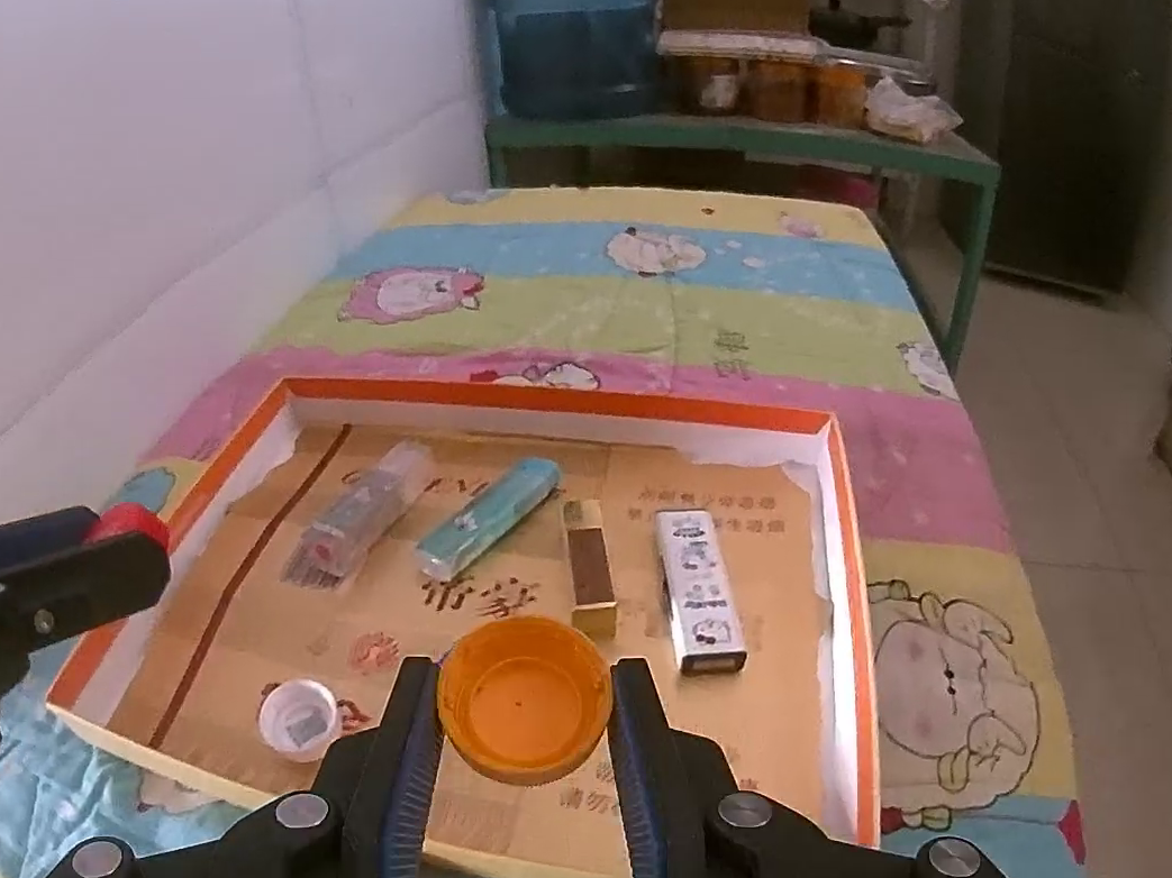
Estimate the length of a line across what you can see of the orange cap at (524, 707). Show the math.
Real span ≈ 3.0 cm
Edge pixels: (524, 615), (524, 786)
Span in the image = 786 - 615 = 171 px
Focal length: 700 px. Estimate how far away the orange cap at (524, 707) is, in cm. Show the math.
Distance from the camera = focal length · real span / span in the image = 700 · 3.0 / 171 = 12.3 cm
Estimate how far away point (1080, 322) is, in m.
1.47
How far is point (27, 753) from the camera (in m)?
0.23
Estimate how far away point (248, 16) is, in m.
0.41
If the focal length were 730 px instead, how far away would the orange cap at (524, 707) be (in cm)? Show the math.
Distance from the camera = focal length · real span / span in the image = 730 · 3.0 / 171 = 12.8 cm
